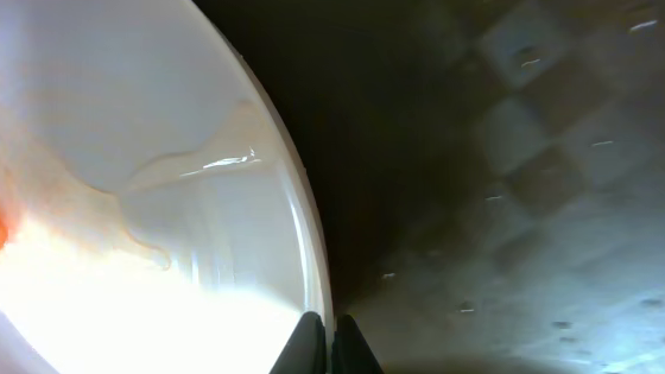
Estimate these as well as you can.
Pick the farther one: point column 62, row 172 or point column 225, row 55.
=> Point column 62, row 172.
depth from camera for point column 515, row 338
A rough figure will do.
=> Roughly 4 in.
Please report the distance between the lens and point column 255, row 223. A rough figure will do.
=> Roughly 4 in.
